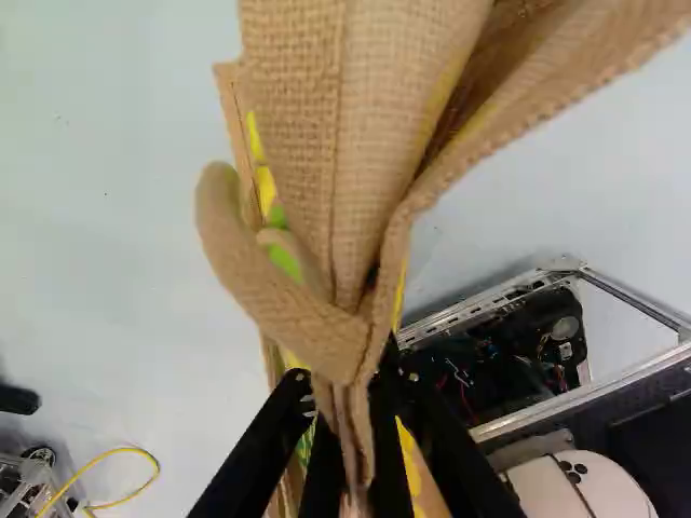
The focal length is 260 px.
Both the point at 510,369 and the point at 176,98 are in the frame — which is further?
the point at 510,369

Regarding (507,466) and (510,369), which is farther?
(510,369)

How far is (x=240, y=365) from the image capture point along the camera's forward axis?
67.2 cm

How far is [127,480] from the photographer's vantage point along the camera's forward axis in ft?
2.82

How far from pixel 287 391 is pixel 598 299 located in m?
0.81

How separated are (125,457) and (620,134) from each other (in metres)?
1.57

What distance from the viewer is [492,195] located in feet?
1.72

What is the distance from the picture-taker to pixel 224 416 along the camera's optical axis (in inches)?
29.41

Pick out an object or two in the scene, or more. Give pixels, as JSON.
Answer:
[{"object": "bag", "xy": [340, 140]}]

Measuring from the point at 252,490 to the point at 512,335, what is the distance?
1.774 ft

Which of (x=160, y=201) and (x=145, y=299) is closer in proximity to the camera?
(x=160, y=201)

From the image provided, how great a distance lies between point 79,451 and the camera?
0.79 meters

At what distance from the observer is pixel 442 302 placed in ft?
2.04

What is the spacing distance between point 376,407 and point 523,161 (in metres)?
0.57

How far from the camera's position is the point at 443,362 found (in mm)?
539

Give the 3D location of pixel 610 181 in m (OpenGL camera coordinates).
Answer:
(0.531, 0.183, -0.523)

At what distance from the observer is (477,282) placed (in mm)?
602

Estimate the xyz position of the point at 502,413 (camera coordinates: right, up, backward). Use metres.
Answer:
(0.237, -0.232, -0.411)
